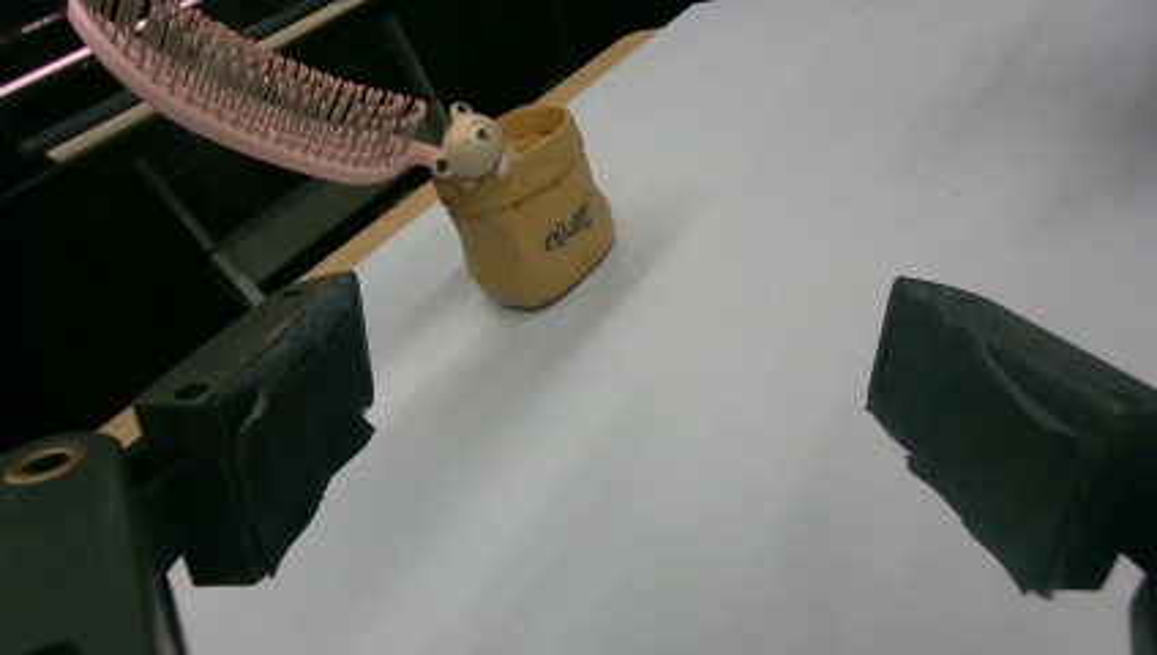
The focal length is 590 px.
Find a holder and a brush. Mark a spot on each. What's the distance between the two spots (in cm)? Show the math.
Holder: pixel (533, 206), depth ≈ 28.2 cm
Brush: pixel (246, 88), depth ≈ 21.7 cm
Gap in the image plane ≈ 10.5 cm
Depth gap = 28.2 - 21.7 = 6.5 cm
Distance = √(gap in the image plane² + depth gap²) = √(10.5² + 6.5²) = 12.3 cm
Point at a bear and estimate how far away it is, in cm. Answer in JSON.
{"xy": [470, 143], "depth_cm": 25.2}
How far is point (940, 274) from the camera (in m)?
0.24
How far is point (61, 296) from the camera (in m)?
1.32
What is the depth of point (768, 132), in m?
0.37
